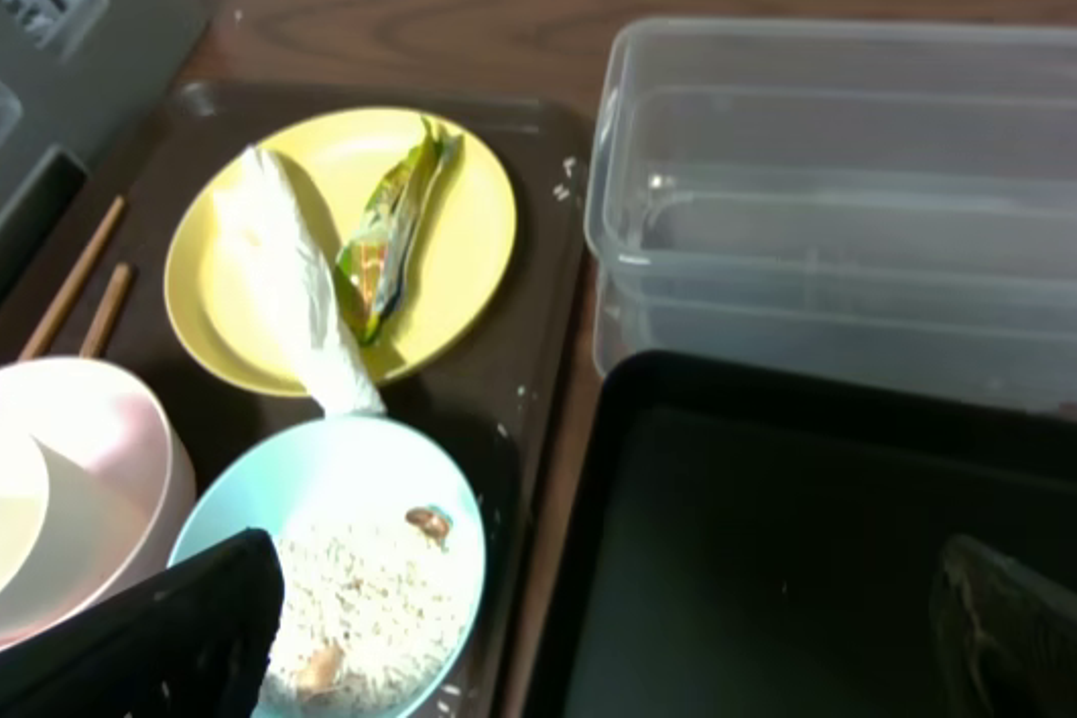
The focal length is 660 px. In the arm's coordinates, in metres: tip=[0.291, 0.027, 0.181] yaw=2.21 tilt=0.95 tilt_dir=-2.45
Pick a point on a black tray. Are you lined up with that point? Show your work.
Black tray: pixel (781, 491)
Going straight down, the gripper lands at: (634, 675)
Offset right in the picture ≈ 0.066 m
Offset up in the picture ≈ 0.073 m
Picture right, in the arm's axes = (cos(yaw), sin(yaw)) = (cos(2.21), sin(2.21)) = (-0.597, 0.803)
Picture up, in the arm's axes = (-sin(yaw), cos(yaw)) = (-0.803, -0.597)
Move = offset right · picture right + offset up · picture up = 0.066 · (-0.597, 0.803) + 0.073 · (-0.803, -0.597) = (-0.098, 0.009) m
Goal = tip + move = (0.291, 0.027) + (-0.098, 0.009) = (0.193, 0.036) m
Distance to move = √((-0.098)² + 0.009²) = 0.098 m
Lined up (within 0.02 m)? 0.098 ≥ 0.02, so no
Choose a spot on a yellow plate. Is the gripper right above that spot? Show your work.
Yellow plate: pixel (344, 147)
Going straight down, the gripper lands at: (634, 675)
Offset right in the picture ≈ -0.164 m
Offset up in the picture ≈ 0.279 m
Picture right, in the arm's axes = (cos(yaw), sin(yaw)) = (cos(2.21), sin(2.21)) = (-0.597, 0.803)
Picture up, in the arm's axes = (-sin(yaw), cos(yaw)) = (-0.803, -0.597)
Move = offset right · picture right + offset up · picture up = -0.164 · (-0.597, 0.803) + 0.279 · (-0.803, -0.597) = (-0.126, -0.298) m
Goal = tip + move = (0.291, 0.027) + (-0.126, -0.298) = (0.165, -0.271) m
Distance to move = √((-0.126)² + (-0.298)²) = 0.324 m
Lined up (within 0.02 m)? 0.324 ≥ 0.02, so no
